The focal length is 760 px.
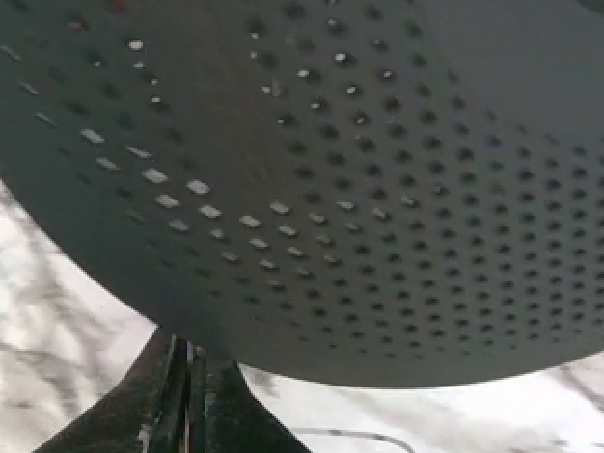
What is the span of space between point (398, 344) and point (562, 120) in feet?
0.134

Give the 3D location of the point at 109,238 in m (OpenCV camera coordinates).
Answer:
(-0.024, 0.001, 0.092)

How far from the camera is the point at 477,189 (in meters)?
0.104

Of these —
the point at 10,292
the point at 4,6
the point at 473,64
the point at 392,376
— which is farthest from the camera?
the point at 10,292

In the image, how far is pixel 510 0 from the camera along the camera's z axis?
88 millimetres

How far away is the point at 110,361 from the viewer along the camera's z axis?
348mm

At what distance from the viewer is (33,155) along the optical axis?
0.268 feet

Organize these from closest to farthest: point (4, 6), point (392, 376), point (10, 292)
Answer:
point (4, 6) → point (392, 376) → point (10, 292)

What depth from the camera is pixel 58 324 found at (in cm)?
35.3

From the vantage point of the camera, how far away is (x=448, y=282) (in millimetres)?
113

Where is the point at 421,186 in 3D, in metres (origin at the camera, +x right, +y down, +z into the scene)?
(0.015, -0.005, 0.100)

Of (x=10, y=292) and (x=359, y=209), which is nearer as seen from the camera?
(x=359, y=209)

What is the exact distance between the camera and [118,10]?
0.246 ft

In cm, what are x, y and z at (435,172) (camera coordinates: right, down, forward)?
(1.7, -0.7, 10.0)

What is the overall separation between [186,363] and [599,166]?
69mm

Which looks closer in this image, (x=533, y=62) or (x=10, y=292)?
(x=533, y=62)

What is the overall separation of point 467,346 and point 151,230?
6.0cm

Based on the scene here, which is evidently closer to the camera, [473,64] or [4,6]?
[4,6]

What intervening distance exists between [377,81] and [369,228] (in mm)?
21

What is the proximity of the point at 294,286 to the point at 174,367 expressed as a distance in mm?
30

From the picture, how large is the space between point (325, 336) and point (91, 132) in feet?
0.160

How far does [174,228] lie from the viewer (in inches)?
3.65

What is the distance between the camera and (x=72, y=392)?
33.7 centimetres
